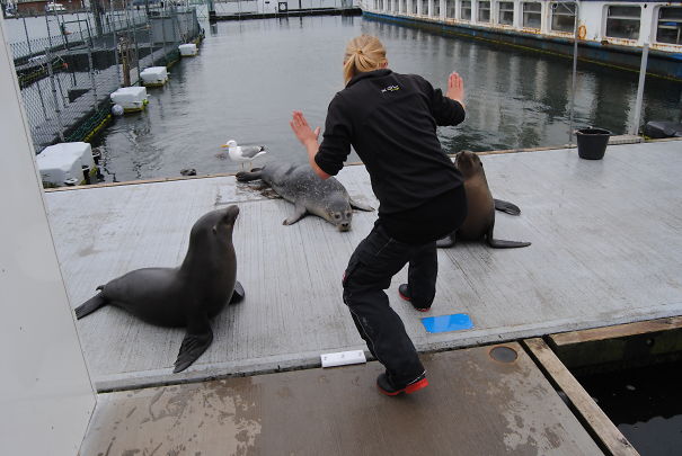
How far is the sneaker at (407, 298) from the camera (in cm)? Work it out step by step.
Edge pixels: (399, 285), (426, 312)
True span parallel to the image plane ≈ 21.3 cm
Apparent span = √((426 − 399)² + (312 − 285)²) = 38 px
Focal length ≈ 530 px
Distance from the camera = focal length × true span / apparent span = 530 × 21.3 / 38 = 297.1 cm
